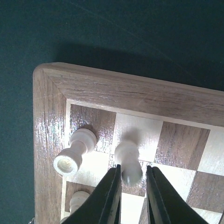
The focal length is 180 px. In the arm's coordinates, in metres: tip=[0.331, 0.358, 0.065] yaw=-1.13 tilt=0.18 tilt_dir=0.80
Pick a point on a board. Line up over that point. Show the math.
Board: at (144, 98)
Spot straight below the gripper: (133, 176)
Error right in the image ~ 0.005 m
Error up in the image ~ 0.036 m
Image right, in the arm's axes = (cos(yaw), sin(yaw)) = (cos(-1.13), sin(-1.13)) = (0.427, -0.904)
Image up, in the arm's axes = (-sin(yaw), cos(yaw)) = (0.904, 0.427)
Move = error right * image right + error up * image up = 0.005 * (0.427, -0.904) + 0.036 * (0.904, 0.427) = (0.035, 0.011) m
Goal = tip + move = (0.331, 0.358) + (0.035, 0.011) = (0.366, 0.369) m
Length of the move = sqrt(0.035**2 + 0.011**2) = 0.037 m
Already lined up (within 0.02 m)? 0.037 >= 0.02, so no
